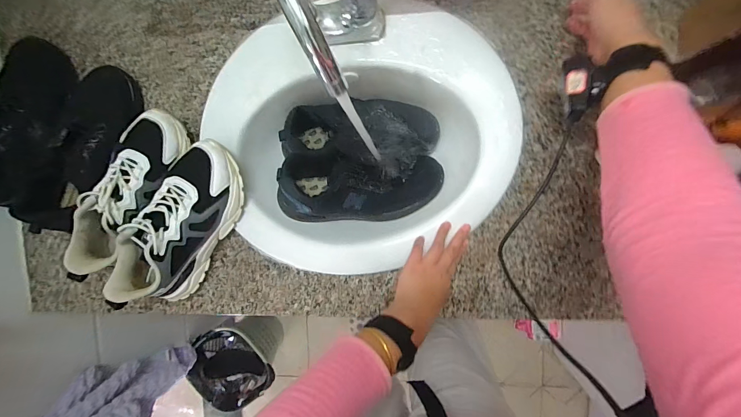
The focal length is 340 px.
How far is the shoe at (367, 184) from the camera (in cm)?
57.1
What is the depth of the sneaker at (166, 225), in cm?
53.2
